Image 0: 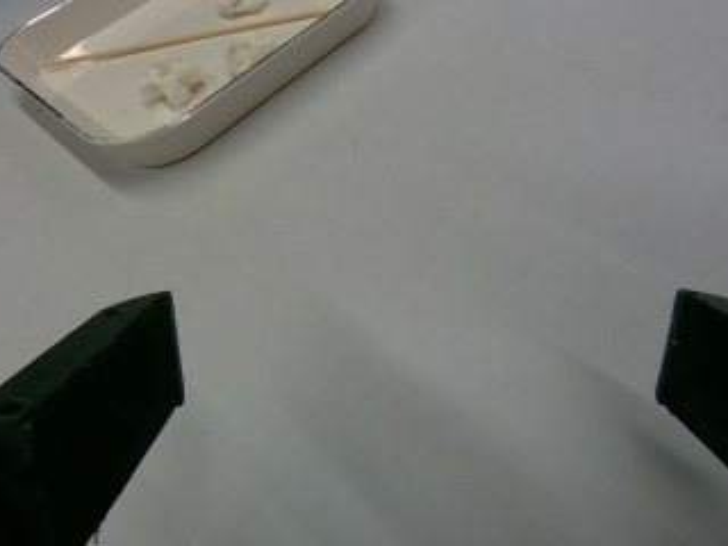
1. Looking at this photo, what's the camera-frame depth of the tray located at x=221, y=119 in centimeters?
About 19 cm from the camera.
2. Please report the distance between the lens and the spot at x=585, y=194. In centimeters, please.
That's 14 cm.
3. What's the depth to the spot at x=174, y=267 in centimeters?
16 cm.
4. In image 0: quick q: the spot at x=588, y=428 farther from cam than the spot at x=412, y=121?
No
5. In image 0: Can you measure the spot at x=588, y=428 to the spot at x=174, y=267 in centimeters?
I get 13 cm.
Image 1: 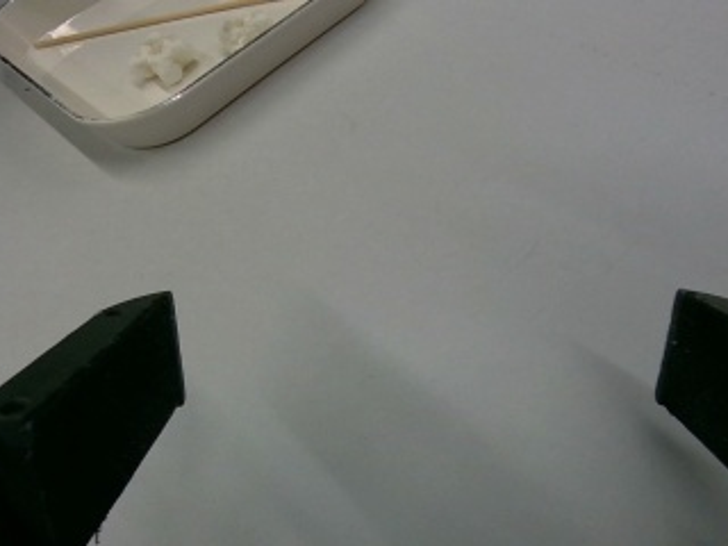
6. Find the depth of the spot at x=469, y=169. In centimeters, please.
I'd say 15 cm.
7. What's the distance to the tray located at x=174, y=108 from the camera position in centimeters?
It's roughly 17 cm from the lens.
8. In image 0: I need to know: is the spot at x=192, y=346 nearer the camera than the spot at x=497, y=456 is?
No
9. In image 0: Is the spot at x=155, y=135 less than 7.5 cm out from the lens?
No
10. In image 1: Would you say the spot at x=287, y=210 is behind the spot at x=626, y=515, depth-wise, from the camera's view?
Yes
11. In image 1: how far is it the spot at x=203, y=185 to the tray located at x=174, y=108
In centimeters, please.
3 cm
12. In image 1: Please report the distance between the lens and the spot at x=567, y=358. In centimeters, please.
It's roughly 11 cm from the lens.
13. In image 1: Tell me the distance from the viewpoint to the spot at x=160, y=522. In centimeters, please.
Estimated at 11 cm.
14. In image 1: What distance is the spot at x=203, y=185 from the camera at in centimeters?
Looks like 17 cm.
